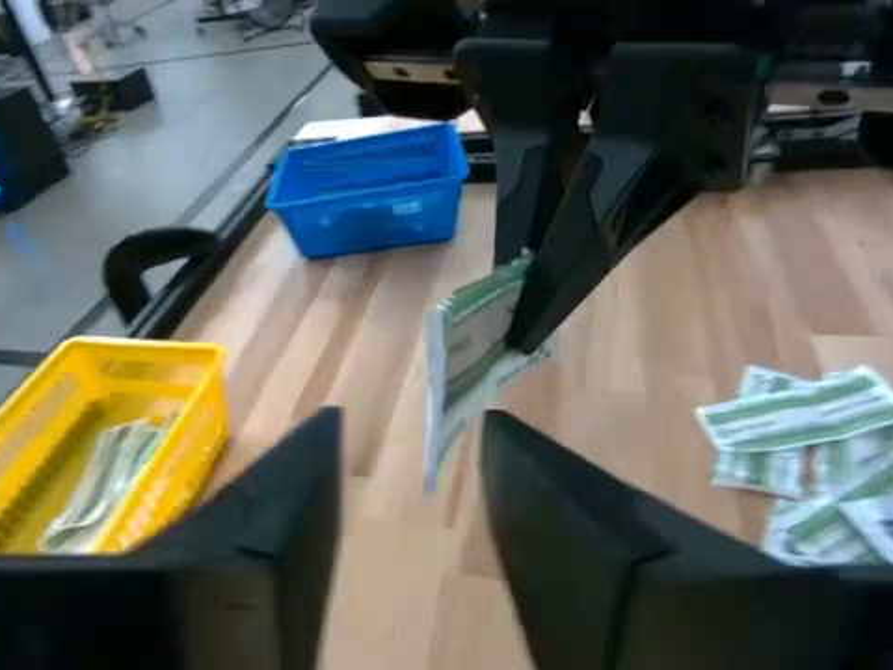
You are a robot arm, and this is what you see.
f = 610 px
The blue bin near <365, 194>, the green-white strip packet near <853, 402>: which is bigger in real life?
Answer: The blue bin.
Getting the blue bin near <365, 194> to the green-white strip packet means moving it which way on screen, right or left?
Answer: Right.
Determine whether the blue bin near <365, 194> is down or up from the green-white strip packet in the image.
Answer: Up.
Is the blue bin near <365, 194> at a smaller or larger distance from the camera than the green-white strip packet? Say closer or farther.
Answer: Farther.
